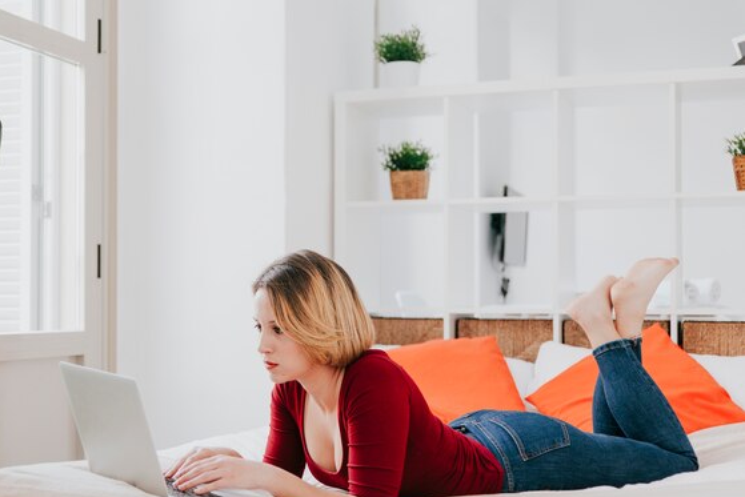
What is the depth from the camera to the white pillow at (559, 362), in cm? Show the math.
Edge pixels: (529, 390), (590, 350)
True size parallel to the image plane ≈ 22.9 cm
Size in the image = sqrt((590 - 529)^2 + (390 - 350)^2) = 73 px
Focal length ≈ 980 px
Depth = focal length * true size / size in the image = 980 * 22.9 / 73 = 307.4 cm
